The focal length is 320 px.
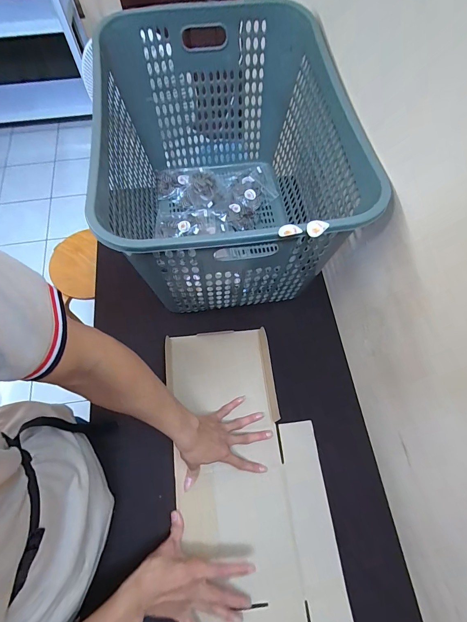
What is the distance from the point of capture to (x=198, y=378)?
680 millimetres

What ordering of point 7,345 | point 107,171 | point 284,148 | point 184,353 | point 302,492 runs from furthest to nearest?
point 284,148 > point 184,353 > point 302,492 > point 107,171 > point 7,345

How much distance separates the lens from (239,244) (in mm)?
428

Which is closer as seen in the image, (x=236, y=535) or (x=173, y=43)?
(x=236, y=535)

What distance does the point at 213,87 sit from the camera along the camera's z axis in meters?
0.77

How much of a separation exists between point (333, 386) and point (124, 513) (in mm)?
490

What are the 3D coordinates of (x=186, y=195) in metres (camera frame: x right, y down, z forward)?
(-0.127, -0.308, 0.859)

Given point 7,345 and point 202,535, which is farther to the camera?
point 202,535

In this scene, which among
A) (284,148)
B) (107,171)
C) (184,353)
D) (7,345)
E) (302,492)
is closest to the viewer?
(7,345)

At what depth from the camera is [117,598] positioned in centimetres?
42.8

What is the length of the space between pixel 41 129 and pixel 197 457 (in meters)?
2.53

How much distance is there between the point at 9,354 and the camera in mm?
237

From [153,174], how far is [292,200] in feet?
1.25

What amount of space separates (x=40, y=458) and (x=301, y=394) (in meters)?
0.53

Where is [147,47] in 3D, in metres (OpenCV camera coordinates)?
(-0.188, -0.577, 0.710)

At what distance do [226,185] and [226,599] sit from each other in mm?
880

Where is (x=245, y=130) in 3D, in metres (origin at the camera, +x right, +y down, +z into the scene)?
(0.034, -0.484, 0.867)

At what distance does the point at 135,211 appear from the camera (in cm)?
69.8

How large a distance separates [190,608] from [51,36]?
8.775 ft

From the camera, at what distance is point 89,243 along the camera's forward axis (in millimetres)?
1230

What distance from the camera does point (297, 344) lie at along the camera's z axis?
2.439 feet

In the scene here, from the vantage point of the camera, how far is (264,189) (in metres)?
0.88

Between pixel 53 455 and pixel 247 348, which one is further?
pixel 247 348
